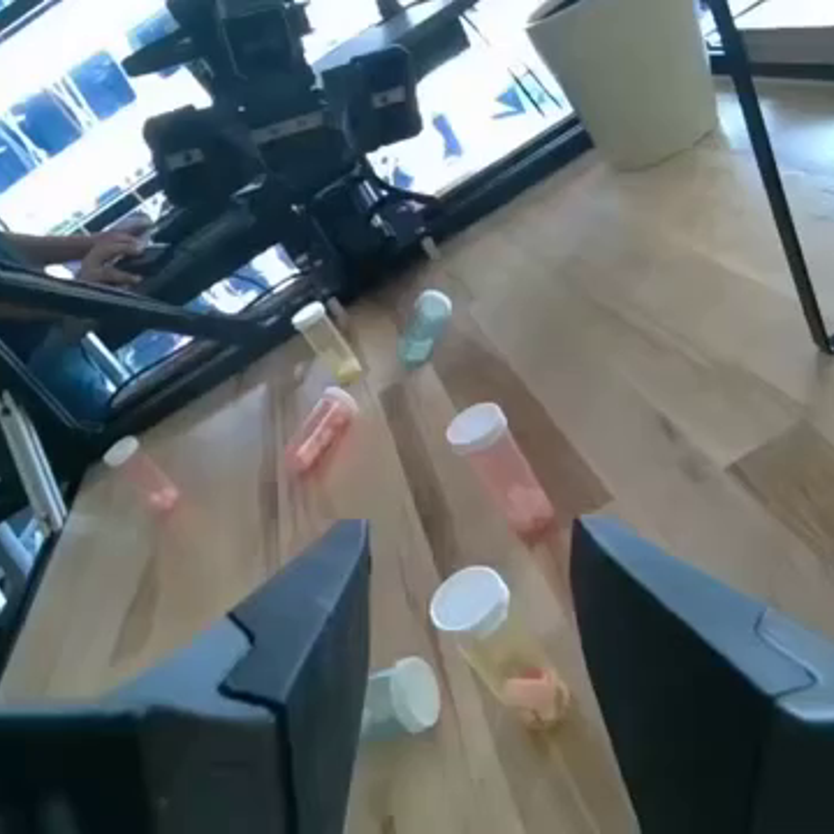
Question: If we only count the gripper's forward direction, how far is the pink bottle seen at (x=480, y=439) from the fingertips in cm?
Answer: 20.3

